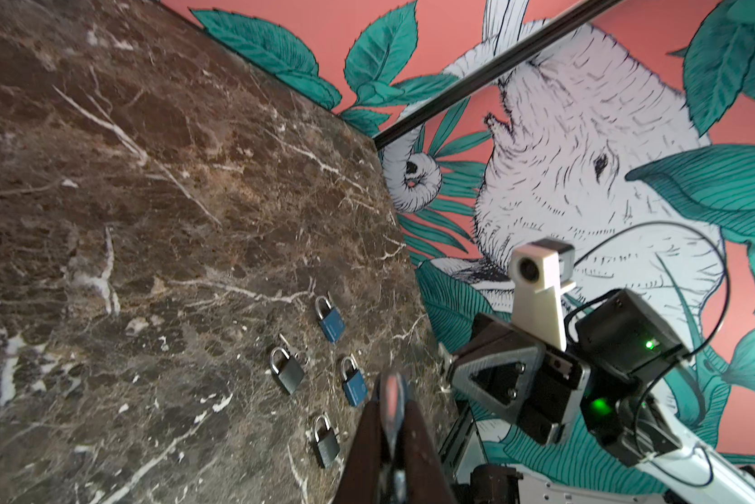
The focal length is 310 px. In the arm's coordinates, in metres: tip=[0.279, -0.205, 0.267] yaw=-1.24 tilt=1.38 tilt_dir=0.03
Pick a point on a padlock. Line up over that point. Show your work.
Padlock: at (390, 391)
Going straight down, the gripper lands at: (58, 490)
Gap right in the image: about -0.008 m (as if seen from straight overhead; perspective puts the point's pixel right of the landing spot)
Gap up in the image: about 0.004 m
Image right, in the arm's axes = (cos(yaw), sin(yaw)) = (cos(-1.24), sin(-1.24)) = (0.325, -0.946)
Image up, in the arm's axes = (-sin(yaw), cos(yaw)) = (0.946, 0.325)
Move = gap right * image right + gap up * image up = -0.008 * (0.325, -0.946) + 0.004 * (0.946, 0.325) = (0.001, 0.009) m
New position = tip + move = (0.279, -0.205) + (0.001, 0.009) = (0.280, -0.196) m
Distance to move = sqrt(0.001^2 + 0.009^2) = 0.009 m
Lined up before the move (within 0.02 m)? 0.009 < 0.02, so yes
